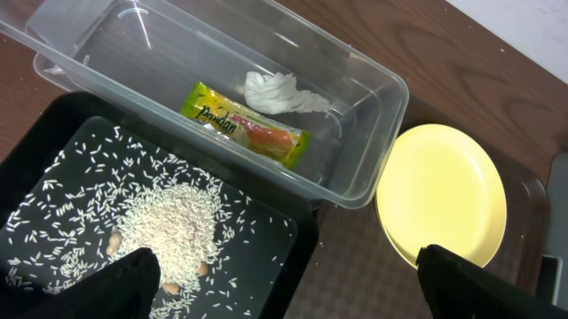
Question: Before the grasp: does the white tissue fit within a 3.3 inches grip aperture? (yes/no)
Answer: yes

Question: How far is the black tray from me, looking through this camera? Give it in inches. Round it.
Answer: 11 inches

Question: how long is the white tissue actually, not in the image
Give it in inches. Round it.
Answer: 3 inches

